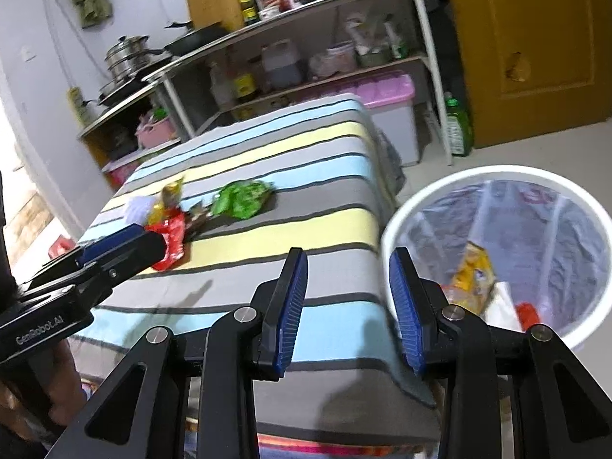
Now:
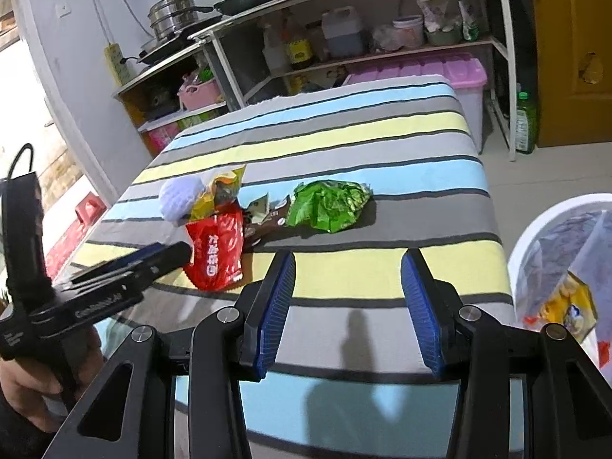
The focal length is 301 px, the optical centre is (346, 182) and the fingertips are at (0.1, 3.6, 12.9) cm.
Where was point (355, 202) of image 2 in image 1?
[259, 193]
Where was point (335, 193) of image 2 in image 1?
[246, 189]
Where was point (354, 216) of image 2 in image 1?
[259, 204]
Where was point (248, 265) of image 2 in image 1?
[188, 251]
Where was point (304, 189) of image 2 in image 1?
[224, 189]
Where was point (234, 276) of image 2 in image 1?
[176, 259]
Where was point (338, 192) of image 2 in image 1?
[248, 188]
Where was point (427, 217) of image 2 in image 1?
[312, 199]
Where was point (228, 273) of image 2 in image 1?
[173, 258]
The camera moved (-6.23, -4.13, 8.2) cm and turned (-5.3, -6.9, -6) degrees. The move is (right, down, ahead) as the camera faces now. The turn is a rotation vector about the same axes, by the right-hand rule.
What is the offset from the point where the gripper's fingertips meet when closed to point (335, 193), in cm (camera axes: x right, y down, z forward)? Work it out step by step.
Same point in image 1: (246, 189)
Lens distortion: too large to triangulate
Depth by eye ≈ 24.9 cm
Right of the camera = (x - centre x) * depth / focal length = (335 - 346) * 24.9 / 301 = -0.9 cm
Down from the camera = (y - centre y) * depth / focal length = (193 - 182) * 24.9 / 301 = 0.9 cm
Offset = (right, down, depth) - fingertips = (-0.9, 0.9, 24.9) - (0.1, 3.6, 12.9) = (-1.0, -2.7, 12.0) cm
Between the fingers? no
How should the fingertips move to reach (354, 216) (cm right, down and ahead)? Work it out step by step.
Same point in image 1: (259, 204)
Lens distortion: too large to triangulate
Depth by eye ≈ 23.9 cm
Right of the camera = (x - centre x) * depth / focal length = (354 - 346) * 23.9 / 301 = 0.6 cm
Down from the camera = (y - centre y) * depth / focal length = (216 - 182) * 23.9 / 301 = 2.7 cm
Offset = (right, down, depth) - fingertips = (0.6, 2.7, 23.9) - (0.1, 3.6, 12.9) = (0.5, -0.9, 11.0) cm
Between the fingers? no
